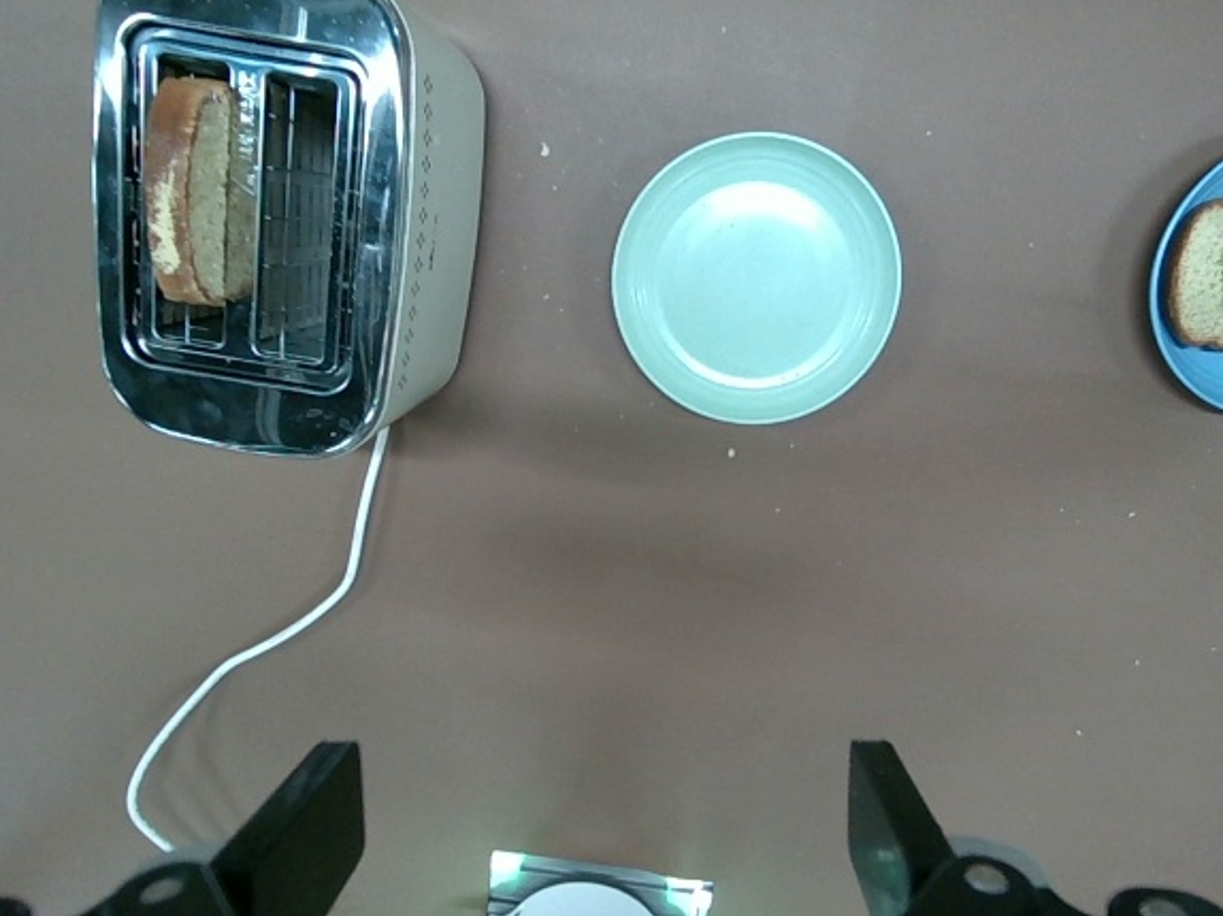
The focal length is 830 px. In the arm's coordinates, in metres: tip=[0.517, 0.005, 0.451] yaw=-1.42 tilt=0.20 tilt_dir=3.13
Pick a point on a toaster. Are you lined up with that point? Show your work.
Toaster: pixel (359, 105)
Going straight down, the gripper lands at: (666, 357)
Error right in the picture ≈ -0.141 m
Error up in the picture ≈ 0.154 m
Picture right, in the arm's axes = (cos(yaw), sin(yaw)) = (cos(-1.42), sin(-1.42)) = (0.150, -0.989)
Picture up, in the arm's axes = (-sin(yaw), cos(yaw)) = (0.989, 0.150)
Move = error right * picture right + error up * picture up = -0.141 * (0.150, -0.989) + 0.154 * (0.989, 0.150) = (0.131, 0.163) m
Goal = tip + move = (0.517, 0.005) + (0.131, 0.163) = (0.648, 0.168) m
Length of the move = sqrt(0.131^2 + 0.163^2) = 0.209 m
Lined up (within 0.02 m)? 0.209 >= 0.02, so no
